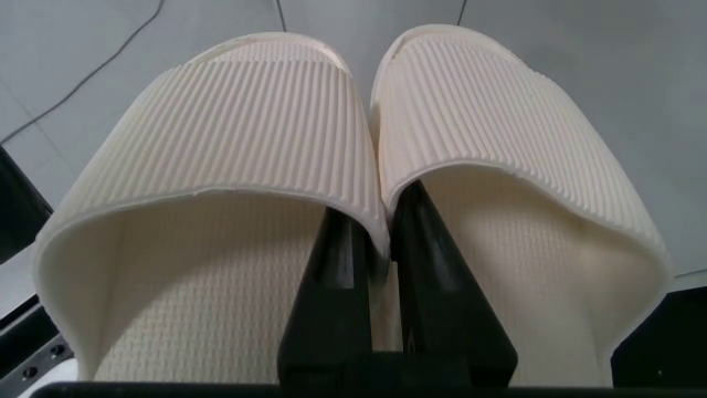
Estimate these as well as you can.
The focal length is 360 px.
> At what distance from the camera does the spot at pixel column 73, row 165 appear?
About 79.0 cm.
